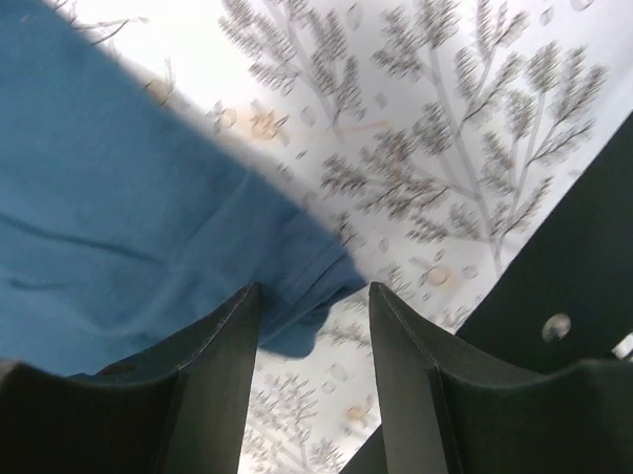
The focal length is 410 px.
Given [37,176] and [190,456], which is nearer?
[190,456]

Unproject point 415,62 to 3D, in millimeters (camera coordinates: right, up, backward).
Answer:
(35, 61, -144)

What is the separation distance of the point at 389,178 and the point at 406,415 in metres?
0.097

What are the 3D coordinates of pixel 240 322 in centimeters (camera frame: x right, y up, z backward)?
(-2.0, -2.3, -11.2)

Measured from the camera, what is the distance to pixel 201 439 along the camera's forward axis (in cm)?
7.5

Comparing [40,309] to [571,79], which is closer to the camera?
[571,79]

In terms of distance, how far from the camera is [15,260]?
17.4 cm

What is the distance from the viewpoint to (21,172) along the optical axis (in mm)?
162

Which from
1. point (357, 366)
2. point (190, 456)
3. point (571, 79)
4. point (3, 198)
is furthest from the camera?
point (357, 366)

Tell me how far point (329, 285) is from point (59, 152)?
118mm

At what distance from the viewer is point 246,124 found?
0.512ft

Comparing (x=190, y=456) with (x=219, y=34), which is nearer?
(x=190, y=456)

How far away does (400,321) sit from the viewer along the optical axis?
10.3 cm

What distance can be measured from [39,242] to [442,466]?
0.178 meters

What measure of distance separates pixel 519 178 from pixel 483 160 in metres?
0.016

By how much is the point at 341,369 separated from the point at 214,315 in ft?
0.362

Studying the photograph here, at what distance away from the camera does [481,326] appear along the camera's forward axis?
6.02 inches

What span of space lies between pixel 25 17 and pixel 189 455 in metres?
0.155

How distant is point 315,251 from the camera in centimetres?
17.0

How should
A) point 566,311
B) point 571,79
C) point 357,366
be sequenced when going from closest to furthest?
point 566,311 < point 571,79 < point 357,366

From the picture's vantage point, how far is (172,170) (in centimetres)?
16.0

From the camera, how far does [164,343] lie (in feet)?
0.298

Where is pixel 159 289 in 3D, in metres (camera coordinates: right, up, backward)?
(-0.069, -0.023, -0.179)
